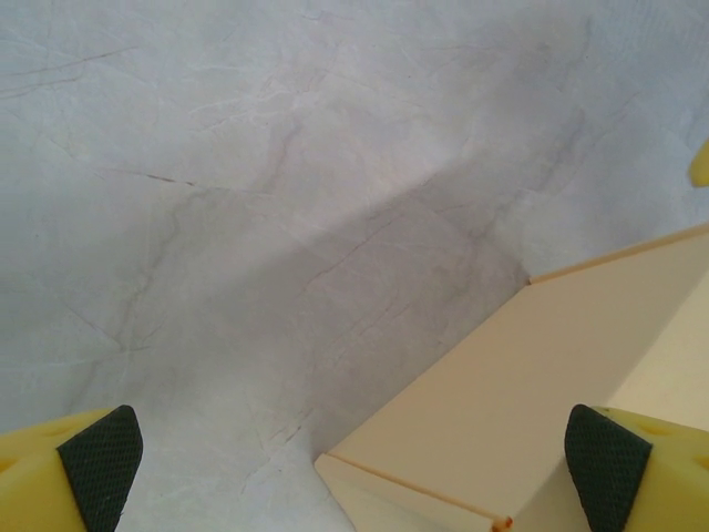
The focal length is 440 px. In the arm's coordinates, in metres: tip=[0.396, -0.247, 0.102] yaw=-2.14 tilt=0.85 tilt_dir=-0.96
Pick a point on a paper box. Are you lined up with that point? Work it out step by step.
Paper box: pixel (520, 410)
Where the gripper would land if lowered vertically: (263, 422)
Gap right in the image ≈ 0.054 m
Gap up in the image ≈ 0.004 m
Image right, in the arm's axes = (cos(yaw), sin(yaw)) = (cos(-2.14), sin(-2.14)) = (-0.539, -0.842)
Image up, in the arm's axes = (-sin(yaw), cos(yaw)) = (0.842, -0.539)
Move = gap right × image right + gap up × image up = 0.054 × (-0.539, -0.842) + 0.004 × (0.842, -0.539) = (-0.026, -0.048) m
New position = tip + move = (0.396, -0.247) + (-0.026, -0.048) = (0.370, -0.295) m
Distance to move = √((-0.026)² + (-0.048)²) = 0.055 m
Lined up (within 0.02 m)? 0.055 ≥ 0.02, so no
